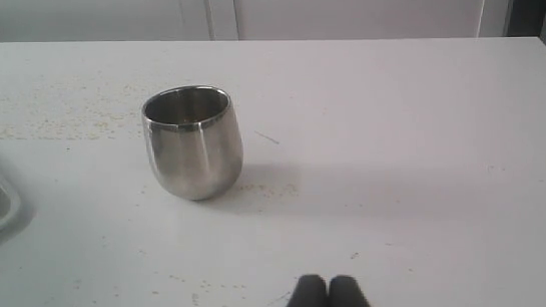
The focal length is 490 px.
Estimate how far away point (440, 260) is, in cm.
34.7
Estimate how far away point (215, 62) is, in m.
0.631
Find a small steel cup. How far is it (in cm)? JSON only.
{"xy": [192, 143], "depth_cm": 36.2}
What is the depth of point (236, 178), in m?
0.409
